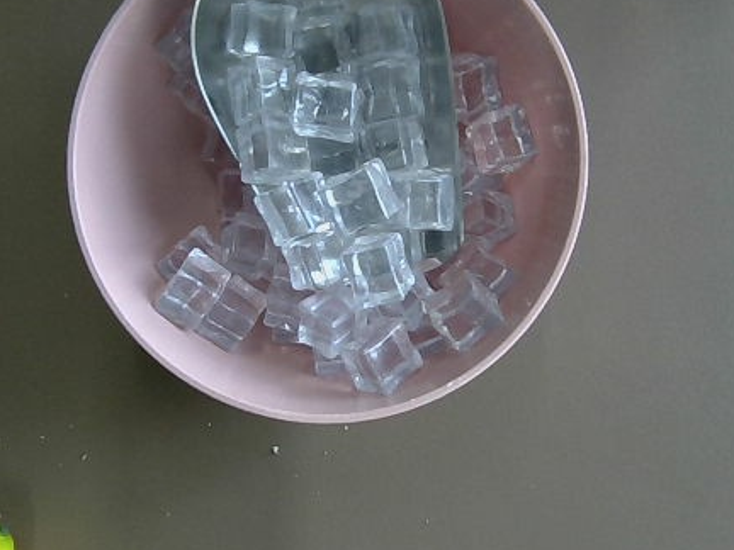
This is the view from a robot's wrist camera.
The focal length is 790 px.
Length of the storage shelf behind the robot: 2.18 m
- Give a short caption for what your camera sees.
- Scooping clear cubes from a bowl
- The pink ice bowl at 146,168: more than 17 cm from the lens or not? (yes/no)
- Yes.
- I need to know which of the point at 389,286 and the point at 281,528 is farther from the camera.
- The point at 281,528.
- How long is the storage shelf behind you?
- 2.18 m
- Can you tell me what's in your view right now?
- A pink bowl of clear, ice-like cubes sits on a grey-brown surface, with a metal scoop holding some of the cubes over it.
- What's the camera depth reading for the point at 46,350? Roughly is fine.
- 40 cm.
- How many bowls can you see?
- One
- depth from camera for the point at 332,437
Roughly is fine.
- 39 cm.
